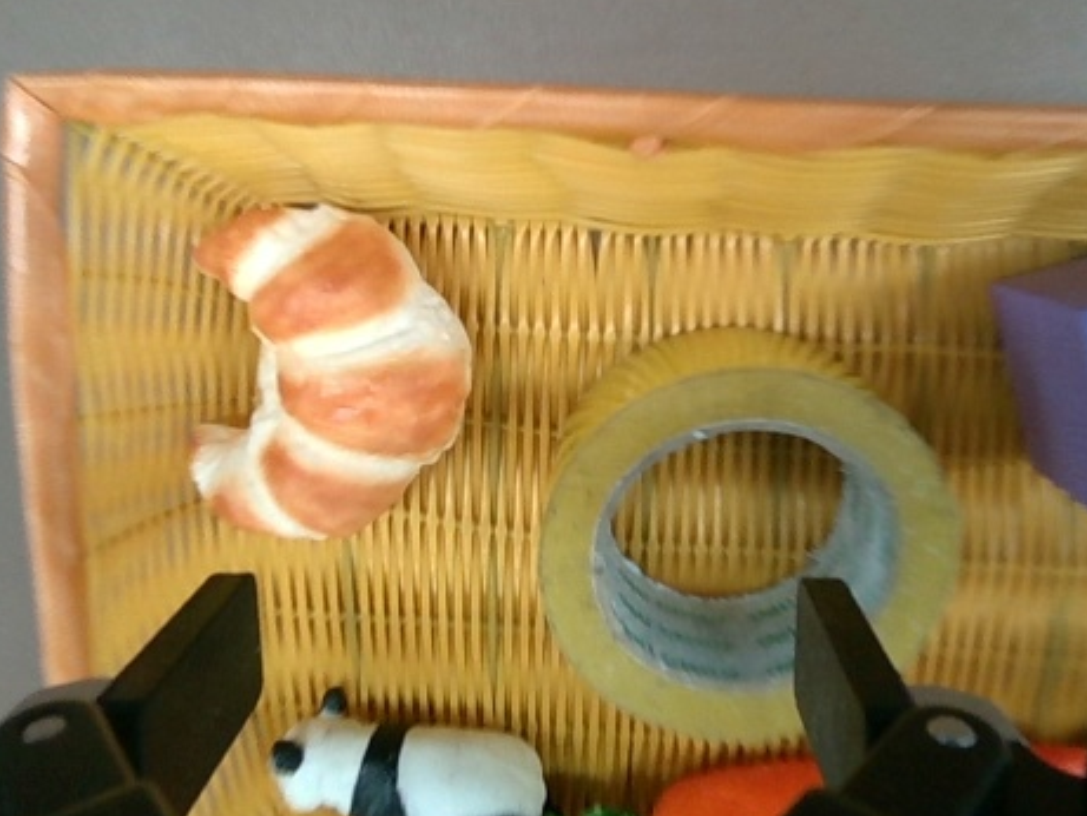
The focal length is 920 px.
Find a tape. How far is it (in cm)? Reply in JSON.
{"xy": [689, 663], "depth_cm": 26.5}
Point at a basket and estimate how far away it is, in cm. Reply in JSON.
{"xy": [590, 227], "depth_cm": 28.3}
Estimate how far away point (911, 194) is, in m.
0.25
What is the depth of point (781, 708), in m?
0.26
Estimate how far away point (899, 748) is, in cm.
10.2
